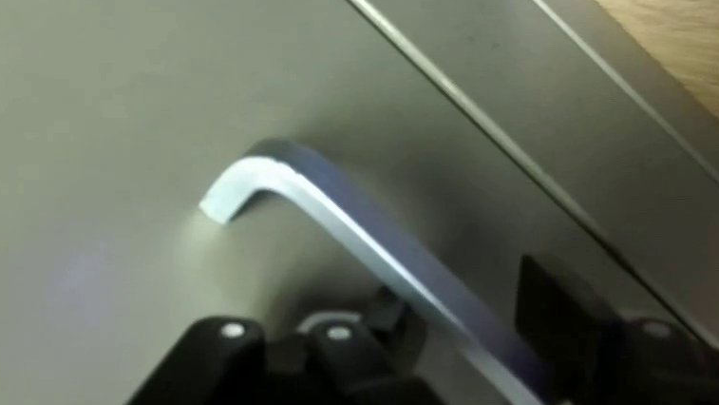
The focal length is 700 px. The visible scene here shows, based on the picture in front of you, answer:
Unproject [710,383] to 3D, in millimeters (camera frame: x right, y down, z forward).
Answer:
(51, 26, 103)

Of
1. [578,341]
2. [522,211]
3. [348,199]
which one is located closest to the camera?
[578,341]

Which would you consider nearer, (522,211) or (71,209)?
(71,209)

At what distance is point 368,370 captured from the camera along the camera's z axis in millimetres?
116

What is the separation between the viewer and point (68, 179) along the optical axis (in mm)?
167

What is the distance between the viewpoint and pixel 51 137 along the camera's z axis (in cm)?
16.8

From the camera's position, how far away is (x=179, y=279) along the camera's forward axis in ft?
0.560

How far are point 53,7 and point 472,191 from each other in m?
0.134

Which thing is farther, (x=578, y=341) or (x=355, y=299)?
(x=355, y=299)

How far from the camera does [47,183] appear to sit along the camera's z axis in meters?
0.164

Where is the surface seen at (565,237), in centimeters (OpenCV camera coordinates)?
(7.1, 1.2, 24.2)

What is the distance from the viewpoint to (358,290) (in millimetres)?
190

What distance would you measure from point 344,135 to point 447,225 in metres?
0.043

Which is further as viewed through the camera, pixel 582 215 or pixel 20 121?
pixel 582 215

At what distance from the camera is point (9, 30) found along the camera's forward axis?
6.77 inches

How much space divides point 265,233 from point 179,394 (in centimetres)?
8.4

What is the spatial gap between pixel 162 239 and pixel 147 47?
0.179 feet

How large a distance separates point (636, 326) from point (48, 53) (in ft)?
0.491

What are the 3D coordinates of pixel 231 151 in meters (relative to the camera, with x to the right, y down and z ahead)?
(-0.035, -0.014, 0.189)

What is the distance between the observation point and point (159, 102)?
0.185 m

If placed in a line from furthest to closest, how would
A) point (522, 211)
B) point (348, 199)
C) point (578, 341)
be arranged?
point (522, 211) → point (348, 199) → point (578, 341)

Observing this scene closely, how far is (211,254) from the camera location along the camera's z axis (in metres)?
0.177

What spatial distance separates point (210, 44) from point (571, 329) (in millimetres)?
127
